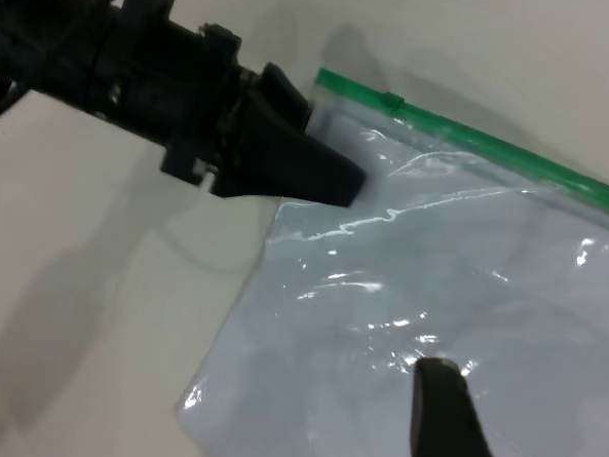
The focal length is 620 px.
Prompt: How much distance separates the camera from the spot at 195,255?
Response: 0.427 m or so.

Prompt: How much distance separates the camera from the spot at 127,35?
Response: 0.262 m or so.

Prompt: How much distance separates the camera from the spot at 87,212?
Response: 0.514 m or so.

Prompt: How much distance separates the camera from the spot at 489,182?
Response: 0.321 m or so.

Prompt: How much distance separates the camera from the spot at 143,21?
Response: 0.261 m or so.

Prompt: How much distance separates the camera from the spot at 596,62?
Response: 0.315 m or so.

